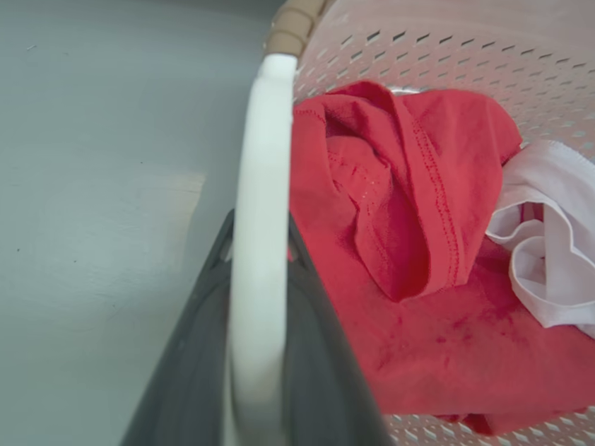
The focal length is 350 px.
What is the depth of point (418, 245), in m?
0.170
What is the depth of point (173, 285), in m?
0.230
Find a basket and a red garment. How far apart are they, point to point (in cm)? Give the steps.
Basket: at (538, 22), depth ≈ 15.6 cm
Red garment: at (399, 157), depth ≈ 17.1 cm
Gap across the image ≈ 8.8 cm
Depth gap = 17.1 - 15.6 = 1.5 cm
Total distance = √(gap across the image² + depth gap²) = √(8.8² + 1.5²) = 8.9 cm
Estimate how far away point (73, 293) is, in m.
0.216
